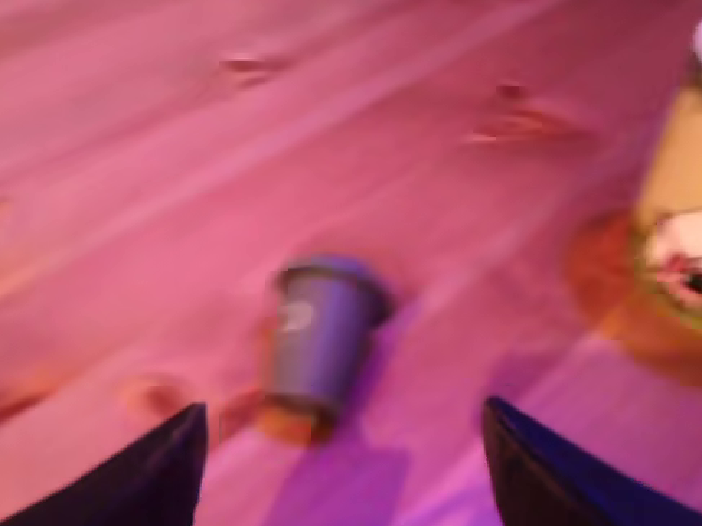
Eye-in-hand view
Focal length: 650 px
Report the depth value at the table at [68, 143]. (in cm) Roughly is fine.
27 cm.
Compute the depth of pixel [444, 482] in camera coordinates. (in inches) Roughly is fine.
7 in.
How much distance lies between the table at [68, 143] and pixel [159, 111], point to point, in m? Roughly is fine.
0.04 m.
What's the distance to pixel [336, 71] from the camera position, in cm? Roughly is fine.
32 cm.
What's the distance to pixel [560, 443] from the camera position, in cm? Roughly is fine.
11 cm.
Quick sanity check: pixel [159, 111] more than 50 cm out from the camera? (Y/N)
N.
